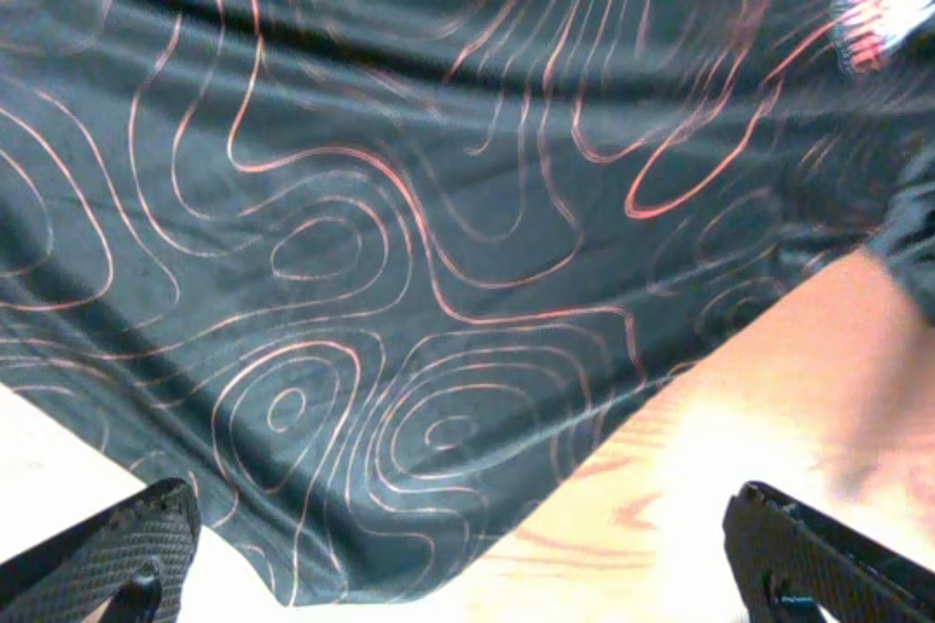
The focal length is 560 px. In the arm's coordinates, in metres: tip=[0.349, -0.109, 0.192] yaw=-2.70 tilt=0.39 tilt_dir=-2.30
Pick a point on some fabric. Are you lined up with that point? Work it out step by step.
Fabric: pixel (336, 239)
Spot straight below the gripper: (318, 260)
Gap right in the picture ≈ 0.009 m
Gap up in the picture ≈ 0.010 m
Picture right, in the arm's axes = (cos(yaw), sin(yaw)) = (cos(-2.70), sin(-2.70)) = (-0.904, -0.427)
Picture up, in the arm's axes = (-sin(yaw), cos(yaw)) = (0.427, -0.904)
Move = gap right · picture right + gap up · picture up = 0.009 · (-0.904, -0.427) + 0.010 · (0.427, -0.904) = (-0.004, -0.013) m
New position = tip + move = (0.349, -0.109) + (-0.004, -0.013) = (0.345, -0.122) m
Distance to move = √((-0.004)² + (-0.013)²) = 0.014 m
Lined up (within 0.02 m)? 0.014 < 0.02, so yes
